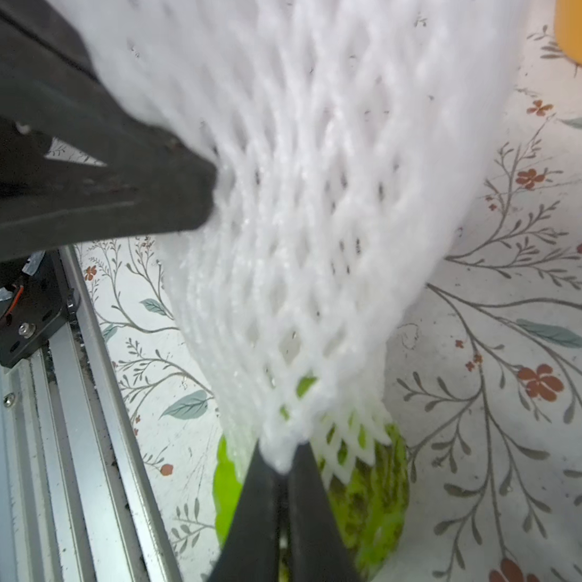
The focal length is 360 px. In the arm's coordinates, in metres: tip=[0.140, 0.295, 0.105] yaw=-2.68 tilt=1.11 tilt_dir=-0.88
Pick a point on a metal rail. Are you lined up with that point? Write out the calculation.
Metal rail: pixel (65, 386)
Where the gripper would land if lowered straight down: (368, 483)
Offset right in the picture ≈ -0.220 m
Offset up in the picture ≈ 0.061 m
Picture right, in the arm's axes = (cos(yaw), sin(yaw)) = (cos(-2.68), sin(-2.68)) = (-0.895, -0.445)
Picture up, in the arm's axes = (-sin(yaw), cos(yaw)) = (0.445, -0.895)
Move = offset right × picture right + offset up × picture up = -0.220 × (-0.895, -0.445) + 0.061 × (0.445, -0.895) = (0.224, 0.043) m
New position = tip + move = (0.140, 0.295) + (0.224, 0.043) = (0.364, 0.338) m
Length of the move = √(0.224² + 0.043²) = 0.228 m
Lined up (within 0.02 m)? 0.228 ≥ 0.02, so no
